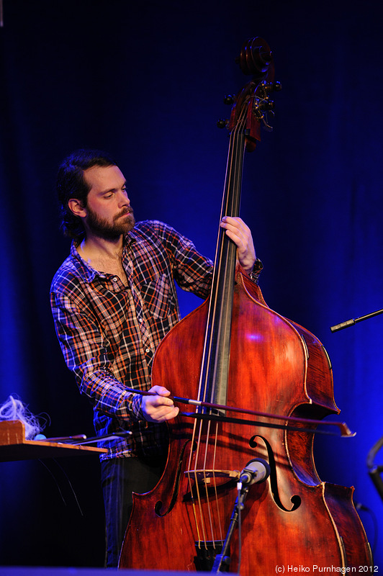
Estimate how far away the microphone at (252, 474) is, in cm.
724.1
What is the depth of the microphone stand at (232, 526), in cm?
716.4
